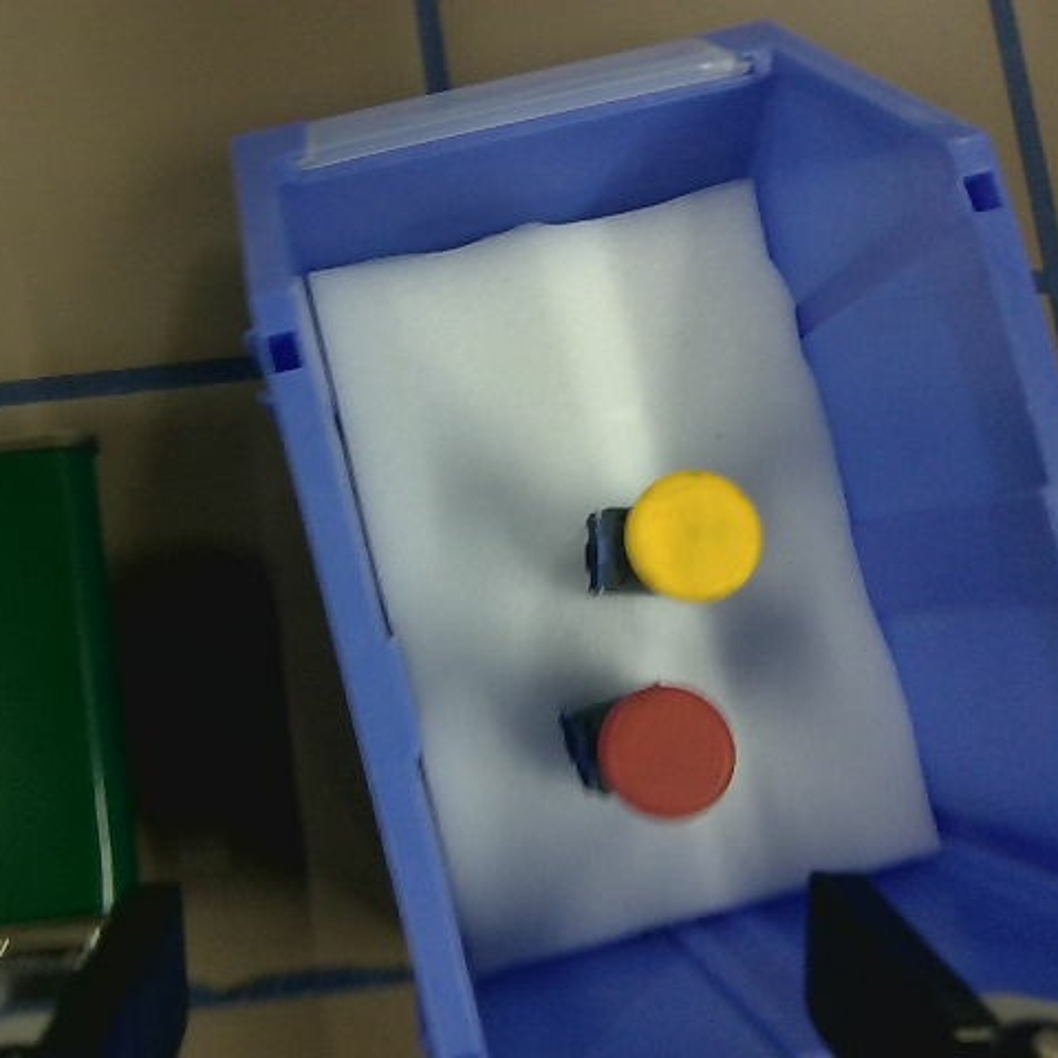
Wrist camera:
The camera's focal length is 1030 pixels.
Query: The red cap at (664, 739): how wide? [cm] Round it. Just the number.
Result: 4
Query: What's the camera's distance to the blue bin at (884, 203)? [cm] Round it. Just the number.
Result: 34
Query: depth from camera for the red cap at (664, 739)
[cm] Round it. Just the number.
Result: 33
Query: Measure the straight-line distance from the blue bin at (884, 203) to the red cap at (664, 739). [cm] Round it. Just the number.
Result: 19
